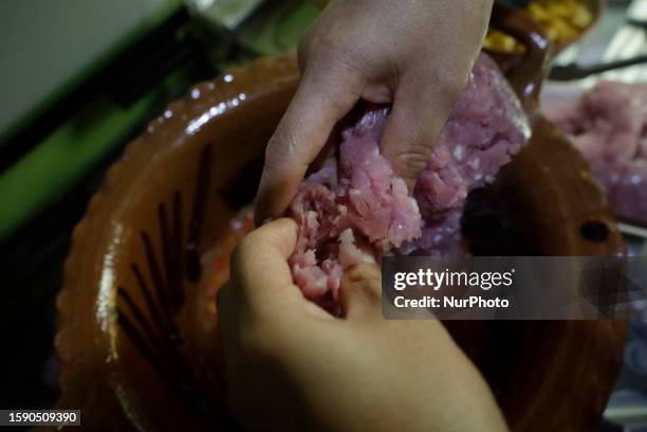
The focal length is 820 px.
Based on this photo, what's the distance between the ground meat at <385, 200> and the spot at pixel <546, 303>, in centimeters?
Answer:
11 cm
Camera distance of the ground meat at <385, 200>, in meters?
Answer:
0.36 m
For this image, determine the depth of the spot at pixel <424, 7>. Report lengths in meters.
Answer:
0.37 m
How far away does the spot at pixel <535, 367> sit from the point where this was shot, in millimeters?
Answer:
399 mm
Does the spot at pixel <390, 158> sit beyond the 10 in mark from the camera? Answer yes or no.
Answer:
yes
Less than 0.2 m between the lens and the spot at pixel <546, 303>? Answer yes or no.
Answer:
no
